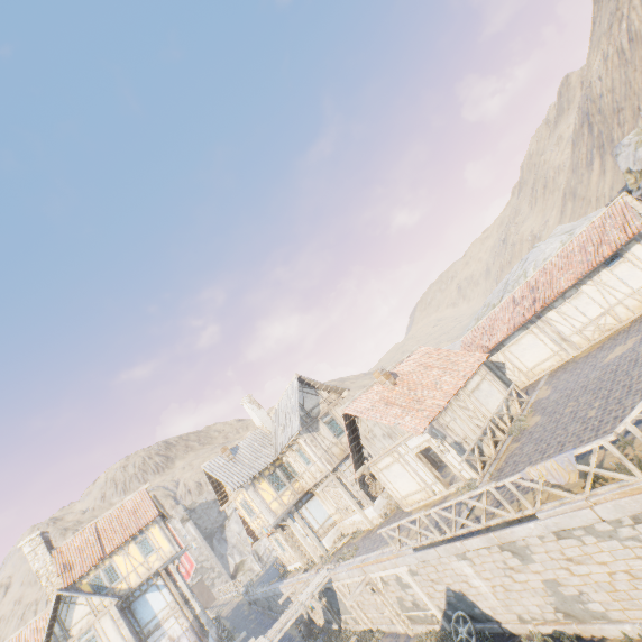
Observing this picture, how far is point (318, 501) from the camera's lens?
24727mm

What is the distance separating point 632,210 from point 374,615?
74.9 feet

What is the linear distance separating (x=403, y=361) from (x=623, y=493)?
13.5 m

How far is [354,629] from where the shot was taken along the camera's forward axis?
19.4m

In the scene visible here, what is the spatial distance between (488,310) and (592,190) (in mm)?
36254

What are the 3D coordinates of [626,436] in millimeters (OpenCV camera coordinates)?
(8100, 3077, 9326)

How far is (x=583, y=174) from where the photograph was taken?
61.0m

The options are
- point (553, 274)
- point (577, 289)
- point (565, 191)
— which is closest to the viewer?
point (577, 289)

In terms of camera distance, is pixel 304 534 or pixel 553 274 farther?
pixel 304 534

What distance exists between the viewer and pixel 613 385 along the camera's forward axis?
12.5 m

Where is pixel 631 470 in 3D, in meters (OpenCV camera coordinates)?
(6.53, 3.18, 7.38)

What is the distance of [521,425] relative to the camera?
15.5m

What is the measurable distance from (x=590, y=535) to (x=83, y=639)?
1173 inches

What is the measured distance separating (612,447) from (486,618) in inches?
345

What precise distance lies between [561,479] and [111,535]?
99.7ft

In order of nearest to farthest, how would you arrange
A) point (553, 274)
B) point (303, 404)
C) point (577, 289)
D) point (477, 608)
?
point (477, 608), point (577, 289), point (553, 274), point (303, 404)

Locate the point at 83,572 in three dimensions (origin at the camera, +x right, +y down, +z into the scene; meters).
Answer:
(-16.17, 17.25, 23.85)

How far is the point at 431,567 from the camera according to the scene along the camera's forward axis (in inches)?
508

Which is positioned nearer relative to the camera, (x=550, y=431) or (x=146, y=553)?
(x=550, y=431)

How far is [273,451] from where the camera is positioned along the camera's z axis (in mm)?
25225

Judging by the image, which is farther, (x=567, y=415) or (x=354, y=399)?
(x=354, y=399)

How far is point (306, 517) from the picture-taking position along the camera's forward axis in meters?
23.7

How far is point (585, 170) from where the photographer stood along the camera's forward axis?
198ft
